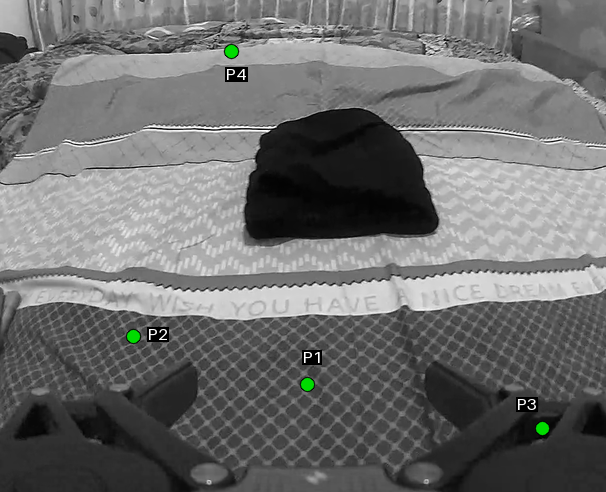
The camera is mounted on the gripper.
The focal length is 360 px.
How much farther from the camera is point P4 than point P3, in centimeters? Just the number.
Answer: 68.5
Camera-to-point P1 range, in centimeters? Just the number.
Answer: 25.5
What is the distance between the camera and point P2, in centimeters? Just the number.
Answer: 28.9
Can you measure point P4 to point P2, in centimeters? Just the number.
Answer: 71.7
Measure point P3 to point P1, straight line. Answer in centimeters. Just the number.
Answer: 19.9
